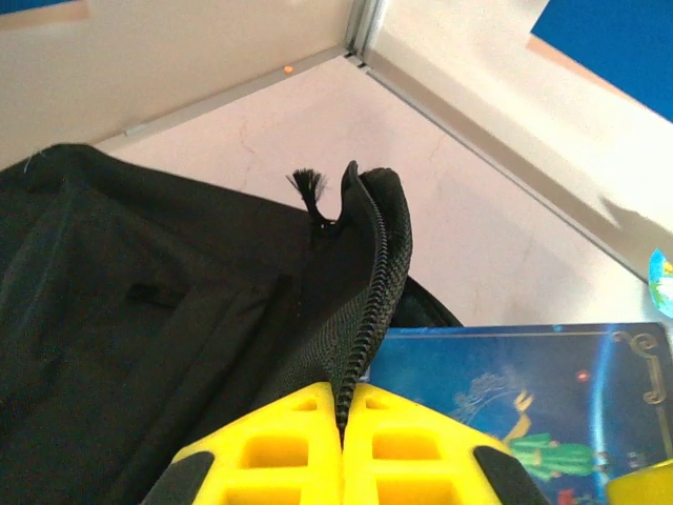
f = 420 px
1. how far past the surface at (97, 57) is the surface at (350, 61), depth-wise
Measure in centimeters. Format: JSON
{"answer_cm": 25.1}
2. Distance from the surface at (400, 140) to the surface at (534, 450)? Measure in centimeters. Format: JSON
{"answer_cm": 42.1}
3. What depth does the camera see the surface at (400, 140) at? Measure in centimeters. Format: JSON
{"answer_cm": 54.4}
